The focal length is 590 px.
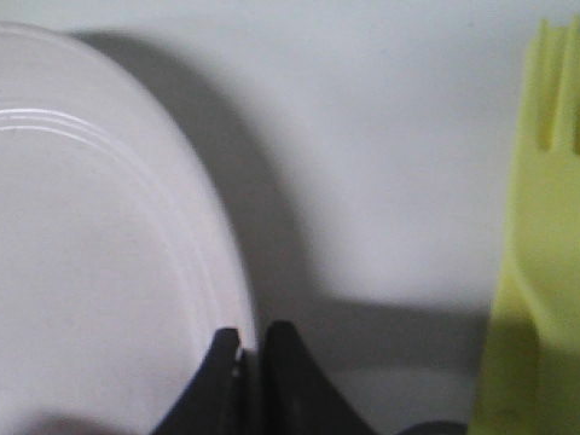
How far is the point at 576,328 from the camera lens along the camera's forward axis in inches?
4.17

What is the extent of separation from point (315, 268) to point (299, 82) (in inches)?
1.85

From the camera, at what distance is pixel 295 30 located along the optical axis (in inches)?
5.97

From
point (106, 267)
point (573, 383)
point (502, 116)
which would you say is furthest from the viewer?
point (106, 267)

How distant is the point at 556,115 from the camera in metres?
0.116

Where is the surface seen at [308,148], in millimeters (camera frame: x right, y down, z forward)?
(4, -17, 143)

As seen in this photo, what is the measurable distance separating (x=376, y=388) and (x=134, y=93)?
92mm

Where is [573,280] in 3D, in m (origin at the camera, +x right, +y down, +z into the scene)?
(0.049, 0.011, 0.108)

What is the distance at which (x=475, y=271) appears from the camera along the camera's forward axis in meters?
0.123

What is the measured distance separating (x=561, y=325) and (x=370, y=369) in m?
0.038

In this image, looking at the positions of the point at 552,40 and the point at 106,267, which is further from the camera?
the point at 106,267

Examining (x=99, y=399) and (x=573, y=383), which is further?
(x=99, y=399)

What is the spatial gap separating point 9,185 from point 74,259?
0.113 feet

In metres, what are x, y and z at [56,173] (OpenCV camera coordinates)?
(-0.065, -0.012, 0.161)

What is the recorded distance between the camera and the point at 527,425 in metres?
0.107

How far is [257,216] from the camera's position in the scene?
0.474 ft

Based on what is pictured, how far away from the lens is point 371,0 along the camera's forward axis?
145 mm

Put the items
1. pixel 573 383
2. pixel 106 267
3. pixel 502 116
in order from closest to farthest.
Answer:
pixel 573 383 → pixel 502 116 → pixel 106 267

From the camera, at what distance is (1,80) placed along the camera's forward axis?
6.57 inches

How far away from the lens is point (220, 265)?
0.133 m

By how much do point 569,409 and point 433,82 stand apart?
2.80 inches
